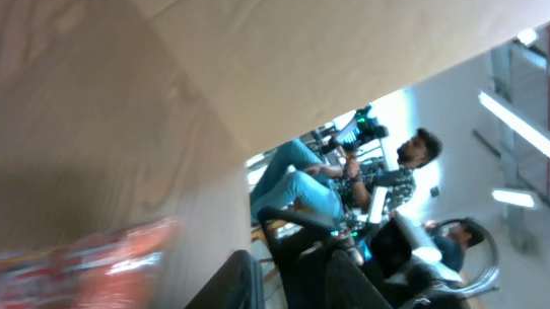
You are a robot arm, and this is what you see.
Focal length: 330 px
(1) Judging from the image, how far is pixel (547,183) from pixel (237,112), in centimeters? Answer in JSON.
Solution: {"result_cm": 388.6}
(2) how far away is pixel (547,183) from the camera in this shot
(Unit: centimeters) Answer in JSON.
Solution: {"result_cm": 332.1}
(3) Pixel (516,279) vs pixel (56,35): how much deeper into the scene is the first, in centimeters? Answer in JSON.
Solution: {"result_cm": 284.7}
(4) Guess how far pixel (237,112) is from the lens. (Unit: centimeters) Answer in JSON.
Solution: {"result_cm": 81.2}
